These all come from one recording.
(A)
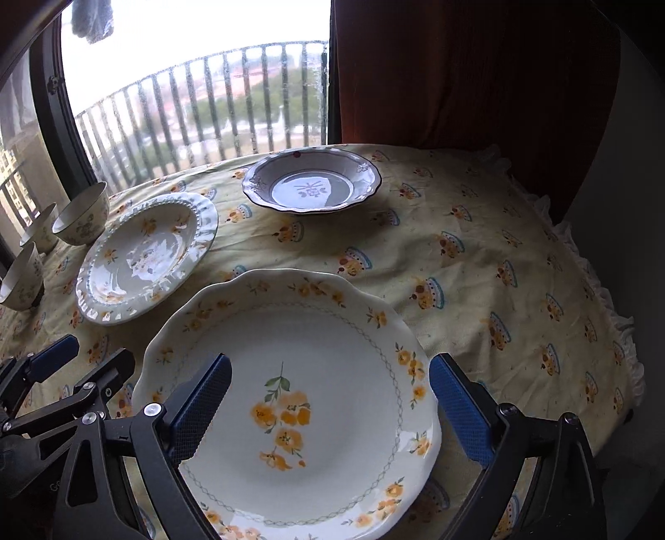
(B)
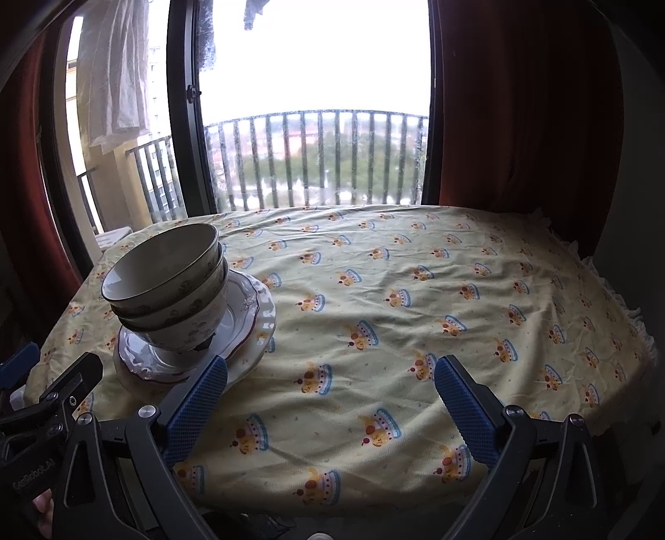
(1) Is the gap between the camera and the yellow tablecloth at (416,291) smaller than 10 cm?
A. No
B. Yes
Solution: A
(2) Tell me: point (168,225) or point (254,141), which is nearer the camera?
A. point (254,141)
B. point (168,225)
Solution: B
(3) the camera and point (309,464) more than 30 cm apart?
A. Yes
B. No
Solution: B
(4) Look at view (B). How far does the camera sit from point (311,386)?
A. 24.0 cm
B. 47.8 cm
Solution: A
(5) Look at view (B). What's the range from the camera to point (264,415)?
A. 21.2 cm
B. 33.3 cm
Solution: A
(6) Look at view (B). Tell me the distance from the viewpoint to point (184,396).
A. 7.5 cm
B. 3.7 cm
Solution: A
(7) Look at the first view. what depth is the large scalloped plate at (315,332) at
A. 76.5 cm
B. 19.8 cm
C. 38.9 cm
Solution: B
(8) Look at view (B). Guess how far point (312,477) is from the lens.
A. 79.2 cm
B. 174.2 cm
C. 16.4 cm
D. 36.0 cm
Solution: C
